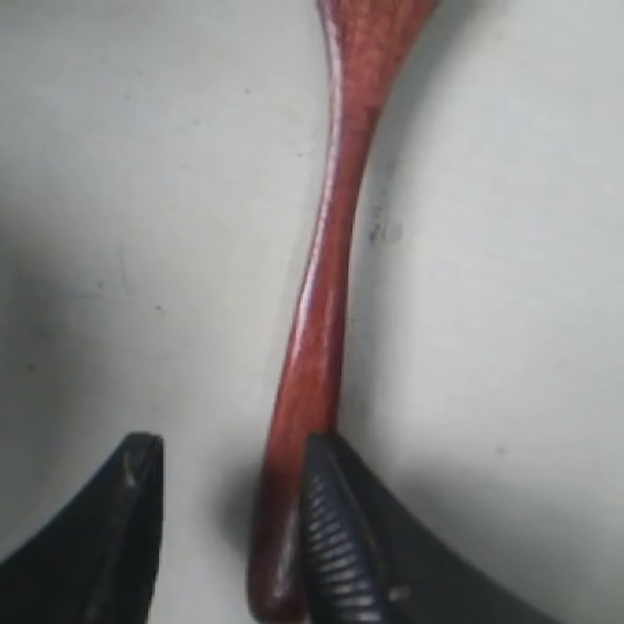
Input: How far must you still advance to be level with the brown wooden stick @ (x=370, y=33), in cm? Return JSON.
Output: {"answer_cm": 3.4}
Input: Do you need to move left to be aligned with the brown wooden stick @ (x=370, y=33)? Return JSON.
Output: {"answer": false}
